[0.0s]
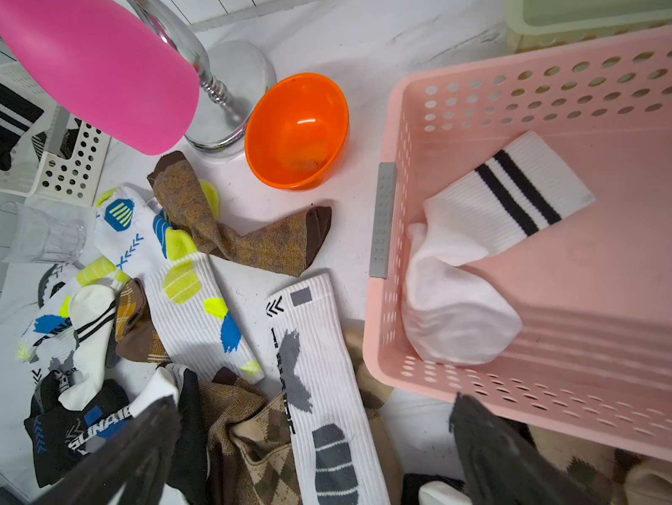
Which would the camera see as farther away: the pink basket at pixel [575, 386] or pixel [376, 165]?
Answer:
pixel [376, 165]
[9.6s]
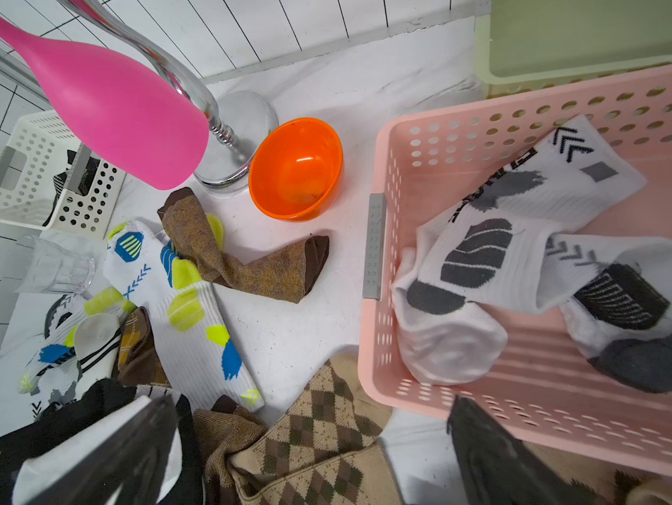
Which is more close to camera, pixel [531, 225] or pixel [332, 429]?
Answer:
pixel [531, 225]
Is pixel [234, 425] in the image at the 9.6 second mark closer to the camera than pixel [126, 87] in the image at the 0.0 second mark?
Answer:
No
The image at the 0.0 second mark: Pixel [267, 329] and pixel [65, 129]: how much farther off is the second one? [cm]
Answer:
6.9
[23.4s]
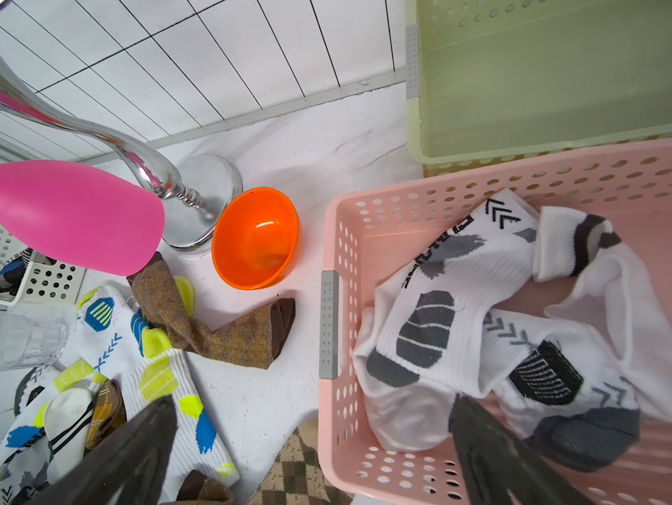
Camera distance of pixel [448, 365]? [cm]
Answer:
19.8
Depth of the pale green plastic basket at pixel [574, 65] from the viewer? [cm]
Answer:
30.7
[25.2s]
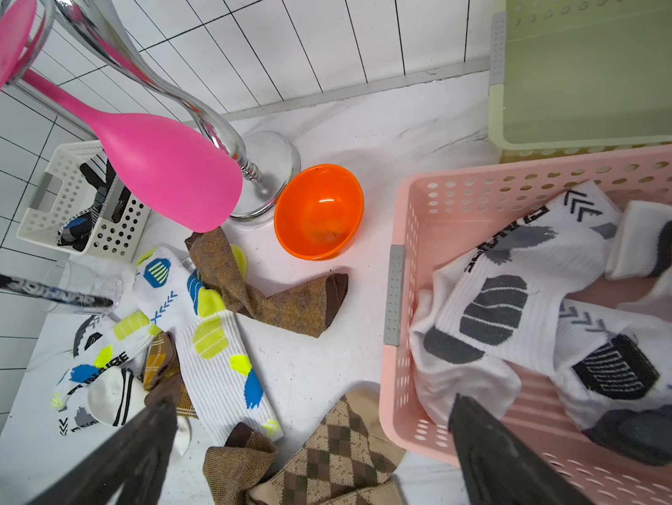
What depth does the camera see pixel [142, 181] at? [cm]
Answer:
21.5
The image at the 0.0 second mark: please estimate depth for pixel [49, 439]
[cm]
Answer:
34.0
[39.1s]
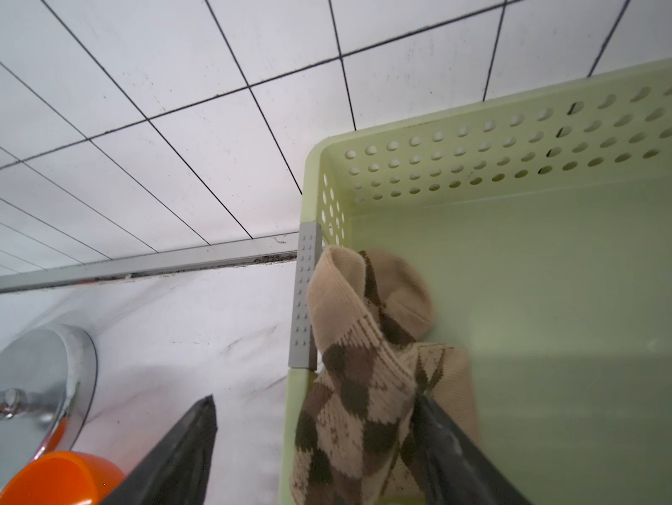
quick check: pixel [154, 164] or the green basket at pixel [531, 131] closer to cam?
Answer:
green basket at pixel [531, 131]
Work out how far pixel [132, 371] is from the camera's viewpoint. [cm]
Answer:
25.0
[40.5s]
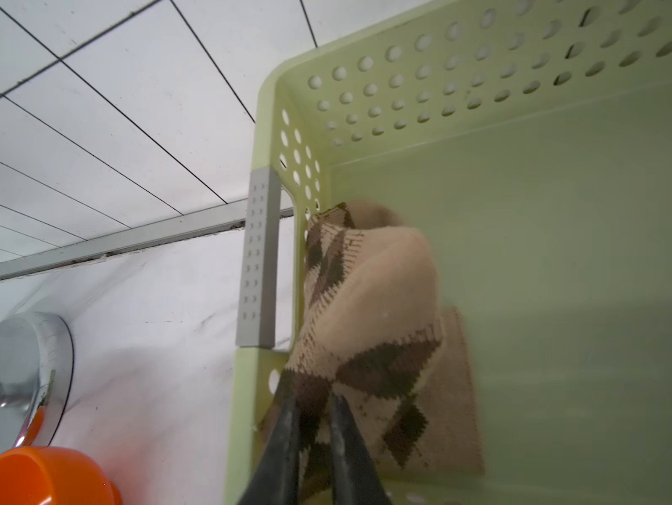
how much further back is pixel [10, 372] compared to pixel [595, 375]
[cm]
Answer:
9.0
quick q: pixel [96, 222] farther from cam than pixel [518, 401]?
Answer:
Yes
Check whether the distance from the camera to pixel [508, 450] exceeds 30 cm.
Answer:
No
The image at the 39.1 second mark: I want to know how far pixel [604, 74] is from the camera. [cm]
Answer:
17.1
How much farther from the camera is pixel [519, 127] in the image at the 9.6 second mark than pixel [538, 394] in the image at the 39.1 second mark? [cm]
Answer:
6.3
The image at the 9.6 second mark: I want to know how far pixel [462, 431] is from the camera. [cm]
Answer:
9.4
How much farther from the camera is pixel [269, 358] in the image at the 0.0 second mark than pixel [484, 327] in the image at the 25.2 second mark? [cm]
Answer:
8.0
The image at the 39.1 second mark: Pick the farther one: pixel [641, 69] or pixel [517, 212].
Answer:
pixel [517, 212]
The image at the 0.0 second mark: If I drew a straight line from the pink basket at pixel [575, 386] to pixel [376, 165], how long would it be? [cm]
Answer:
23.8
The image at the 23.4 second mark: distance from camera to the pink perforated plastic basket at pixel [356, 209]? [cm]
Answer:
26.9
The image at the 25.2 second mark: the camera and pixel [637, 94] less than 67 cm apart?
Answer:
Yes
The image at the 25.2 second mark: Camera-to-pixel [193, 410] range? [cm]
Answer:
33.7
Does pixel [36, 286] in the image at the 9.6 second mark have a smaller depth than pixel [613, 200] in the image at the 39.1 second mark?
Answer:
No
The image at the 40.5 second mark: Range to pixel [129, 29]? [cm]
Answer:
13.6
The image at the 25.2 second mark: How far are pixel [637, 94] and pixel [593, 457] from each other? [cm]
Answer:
31.6
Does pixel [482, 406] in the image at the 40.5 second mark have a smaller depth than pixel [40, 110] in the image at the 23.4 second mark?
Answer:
Yes
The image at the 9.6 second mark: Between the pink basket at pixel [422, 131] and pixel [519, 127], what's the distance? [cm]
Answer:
7.4
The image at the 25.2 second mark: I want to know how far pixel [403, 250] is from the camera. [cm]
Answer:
25.2
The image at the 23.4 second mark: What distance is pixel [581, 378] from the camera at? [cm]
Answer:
20.5
